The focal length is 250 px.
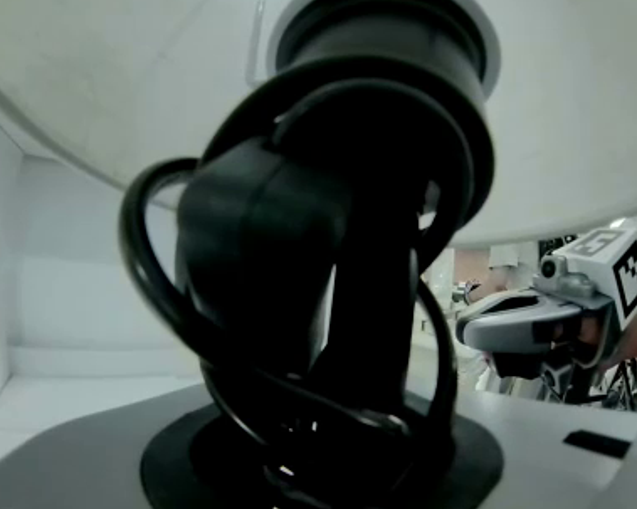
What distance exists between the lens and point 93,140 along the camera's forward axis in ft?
1.110

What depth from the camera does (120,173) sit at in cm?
50.0

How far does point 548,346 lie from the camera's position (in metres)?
0.161

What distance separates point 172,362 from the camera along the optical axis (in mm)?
570

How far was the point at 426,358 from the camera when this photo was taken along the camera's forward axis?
1110 mm

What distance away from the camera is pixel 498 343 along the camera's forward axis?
0.175 m

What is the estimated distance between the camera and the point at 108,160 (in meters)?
0.428

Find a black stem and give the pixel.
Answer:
[372, 264]
